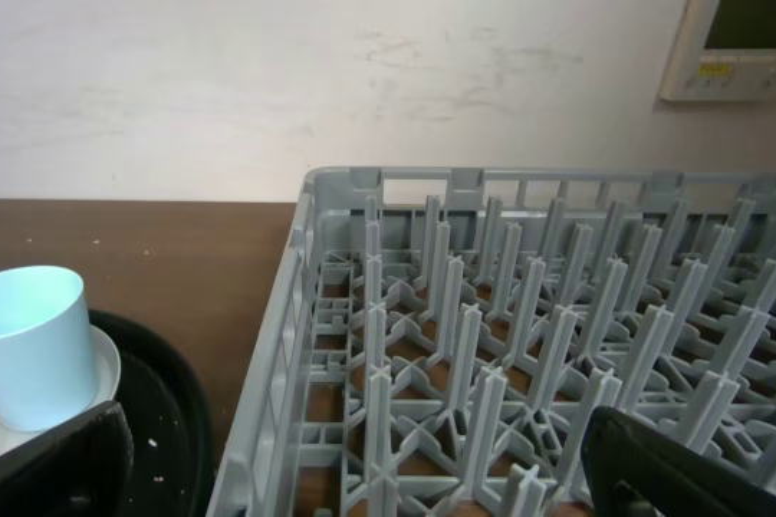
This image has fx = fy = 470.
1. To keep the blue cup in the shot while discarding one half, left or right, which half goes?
Right
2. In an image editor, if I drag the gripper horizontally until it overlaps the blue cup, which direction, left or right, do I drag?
Left
